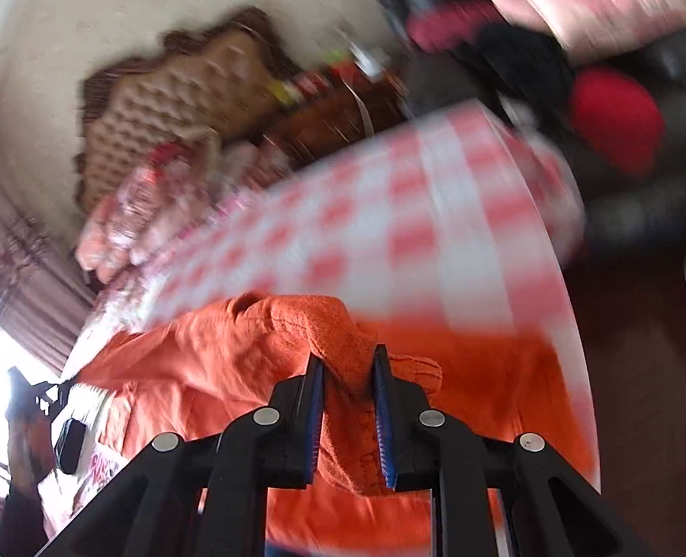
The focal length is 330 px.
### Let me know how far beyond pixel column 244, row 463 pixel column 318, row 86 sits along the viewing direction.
Approximately 111.4cm

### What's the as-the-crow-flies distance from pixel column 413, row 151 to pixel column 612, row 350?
Approximately 66.3cm

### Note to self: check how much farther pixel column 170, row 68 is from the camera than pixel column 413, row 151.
Approximately 77.8cm

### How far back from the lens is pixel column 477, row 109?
Approximately 44.7cm

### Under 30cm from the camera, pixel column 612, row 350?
No

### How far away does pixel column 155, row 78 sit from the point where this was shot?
Approximately 127.9cm

